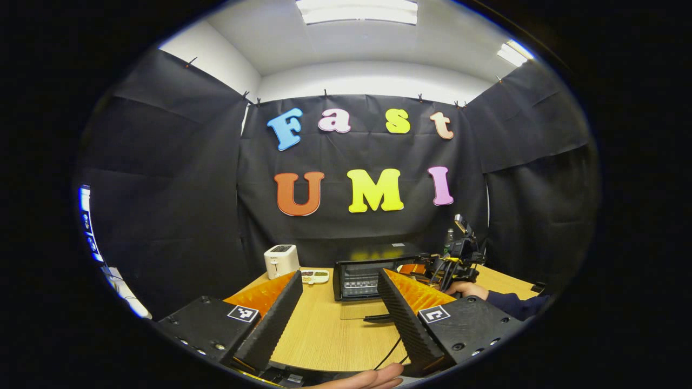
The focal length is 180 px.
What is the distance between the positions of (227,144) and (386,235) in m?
1.138

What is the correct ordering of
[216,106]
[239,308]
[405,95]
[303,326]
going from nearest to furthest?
[239,308] < [303,326] < [216,106] < [405,95]

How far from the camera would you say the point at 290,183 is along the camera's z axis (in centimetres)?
98.6

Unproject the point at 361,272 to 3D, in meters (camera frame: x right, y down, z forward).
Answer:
(0.075, 0.337, 0.627)

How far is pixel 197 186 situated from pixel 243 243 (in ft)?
1.582

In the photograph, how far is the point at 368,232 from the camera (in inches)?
36.99

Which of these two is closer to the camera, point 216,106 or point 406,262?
point 406,262

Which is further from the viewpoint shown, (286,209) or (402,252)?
(286,209)

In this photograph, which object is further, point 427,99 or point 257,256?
point 427,99

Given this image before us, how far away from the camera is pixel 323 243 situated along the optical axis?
933mm

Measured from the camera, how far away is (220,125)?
29.96 inches

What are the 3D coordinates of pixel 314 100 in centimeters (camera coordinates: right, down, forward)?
(-21.2, -82.3, 107.4)

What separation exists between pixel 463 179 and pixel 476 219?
0.324 metres

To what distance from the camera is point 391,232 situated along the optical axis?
93.4 centimetres

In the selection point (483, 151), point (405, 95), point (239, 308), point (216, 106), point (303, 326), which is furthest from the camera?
point (405, 95)

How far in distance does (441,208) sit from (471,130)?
0.770 meters

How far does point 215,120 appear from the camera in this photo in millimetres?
714

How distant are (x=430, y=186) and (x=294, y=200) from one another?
0.822 m

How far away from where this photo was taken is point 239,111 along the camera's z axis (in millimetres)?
905

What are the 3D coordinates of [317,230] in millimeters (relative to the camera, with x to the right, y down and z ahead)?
(-143, 206, 947)

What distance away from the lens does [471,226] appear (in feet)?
2.908

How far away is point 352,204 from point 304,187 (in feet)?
0.996

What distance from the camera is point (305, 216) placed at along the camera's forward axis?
963mm
